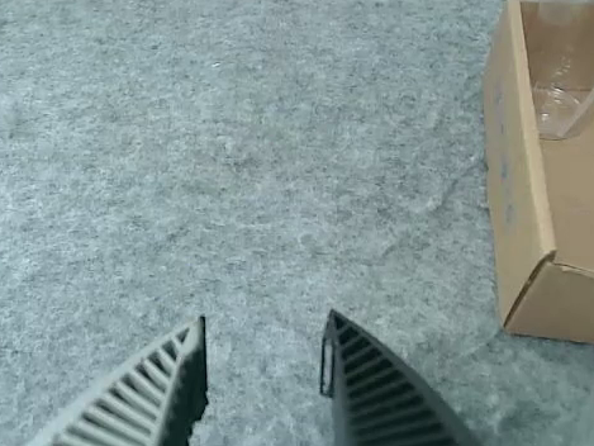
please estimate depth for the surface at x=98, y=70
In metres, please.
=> 0.337
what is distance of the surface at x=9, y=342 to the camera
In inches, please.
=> 8.8
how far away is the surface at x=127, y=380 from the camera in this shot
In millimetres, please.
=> 104
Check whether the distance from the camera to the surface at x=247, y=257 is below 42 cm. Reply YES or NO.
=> YES.
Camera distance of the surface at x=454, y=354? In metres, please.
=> 0.219
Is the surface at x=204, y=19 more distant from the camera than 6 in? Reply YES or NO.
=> YES.
